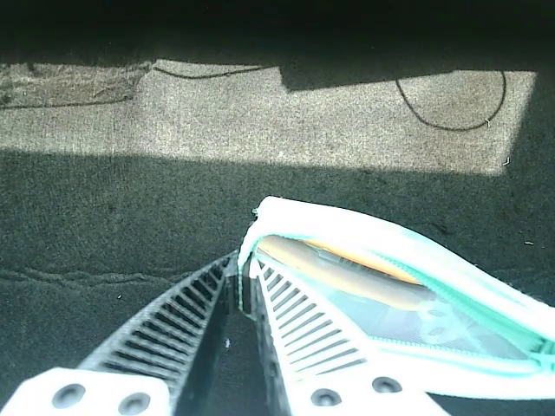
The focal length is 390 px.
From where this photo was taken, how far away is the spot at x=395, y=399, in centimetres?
Roughly 7.3 centimetres from the viewpoint.

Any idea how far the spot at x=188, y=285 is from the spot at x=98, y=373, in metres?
Straight line: 0.045 metres.

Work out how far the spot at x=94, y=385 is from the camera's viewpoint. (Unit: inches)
Its depth is about 2.8 inches.

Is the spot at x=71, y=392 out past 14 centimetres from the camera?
No

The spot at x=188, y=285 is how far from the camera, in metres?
Depth: 0.118 metres.

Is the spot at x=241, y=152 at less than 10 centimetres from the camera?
No

